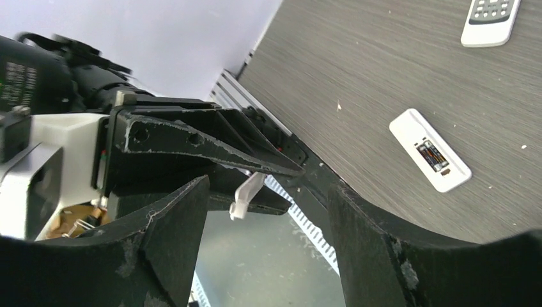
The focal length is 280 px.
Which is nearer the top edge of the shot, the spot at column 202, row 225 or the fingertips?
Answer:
The fingertips are nearer the top of the shot than the spot at column 202, row 225.
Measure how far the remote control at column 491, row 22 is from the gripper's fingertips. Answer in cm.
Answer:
About 42 centimetres straight-line.
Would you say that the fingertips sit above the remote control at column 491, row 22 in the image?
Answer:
No.
